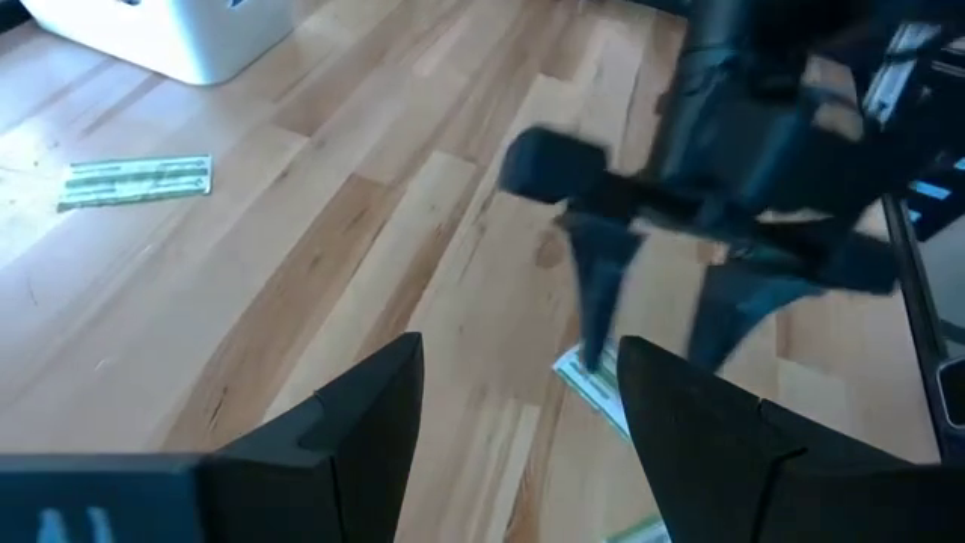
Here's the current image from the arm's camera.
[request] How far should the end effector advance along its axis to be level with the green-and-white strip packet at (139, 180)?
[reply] Approx. 22.5cm.
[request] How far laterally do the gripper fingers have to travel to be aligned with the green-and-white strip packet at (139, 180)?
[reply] 24.0cm to the left.
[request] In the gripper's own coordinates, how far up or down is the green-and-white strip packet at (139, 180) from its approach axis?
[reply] 0.6cm up.
